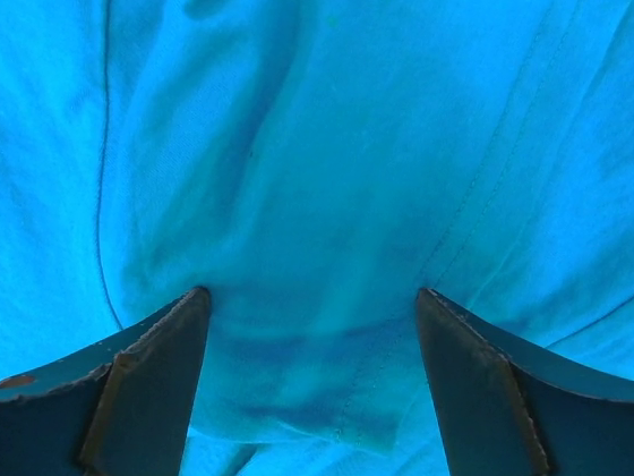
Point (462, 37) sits 127 mm from the camera.
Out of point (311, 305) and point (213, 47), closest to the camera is point (213, 47).
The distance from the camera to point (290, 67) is 130 mm.
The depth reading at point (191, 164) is 135 mm.
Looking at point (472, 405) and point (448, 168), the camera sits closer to point (472, 405).
